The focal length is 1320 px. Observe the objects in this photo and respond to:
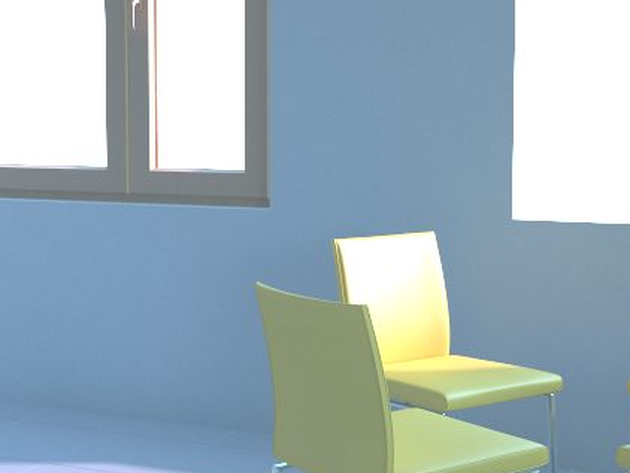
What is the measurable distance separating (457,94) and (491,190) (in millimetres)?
293

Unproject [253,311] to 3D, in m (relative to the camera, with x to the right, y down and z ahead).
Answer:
(-0.20, 0.24, 4.18)

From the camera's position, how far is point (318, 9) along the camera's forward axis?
13.1 feet

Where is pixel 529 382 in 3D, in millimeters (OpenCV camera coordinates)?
(516, 354, 3263)

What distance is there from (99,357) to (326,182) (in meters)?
1.02

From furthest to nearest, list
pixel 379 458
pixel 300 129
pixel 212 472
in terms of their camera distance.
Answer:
pixel 300 129
pixel 212 472
pixel 379 458

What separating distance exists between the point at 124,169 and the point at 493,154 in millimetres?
1254

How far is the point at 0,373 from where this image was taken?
4.57 meters

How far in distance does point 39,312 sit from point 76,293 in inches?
6.7

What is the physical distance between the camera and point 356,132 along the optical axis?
13.1 ft

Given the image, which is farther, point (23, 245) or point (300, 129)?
point (23, 245)

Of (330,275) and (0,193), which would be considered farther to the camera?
(0,193)

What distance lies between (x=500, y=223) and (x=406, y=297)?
0.47m

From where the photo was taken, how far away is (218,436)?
416cm

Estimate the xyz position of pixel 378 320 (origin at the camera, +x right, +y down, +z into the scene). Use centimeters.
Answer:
(16, 22, 348)

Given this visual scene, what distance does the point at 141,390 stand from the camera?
4.36 meters

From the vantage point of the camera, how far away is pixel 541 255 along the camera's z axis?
12.5ft

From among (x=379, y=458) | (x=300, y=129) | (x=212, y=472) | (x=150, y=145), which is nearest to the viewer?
(x=379, y=458)

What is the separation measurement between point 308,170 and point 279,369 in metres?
1.48

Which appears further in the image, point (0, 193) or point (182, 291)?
point (0, 193)

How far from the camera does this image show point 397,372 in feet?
11.0

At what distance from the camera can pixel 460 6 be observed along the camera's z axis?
3835mm

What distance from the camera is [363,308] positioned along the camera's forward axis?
7.85 ft
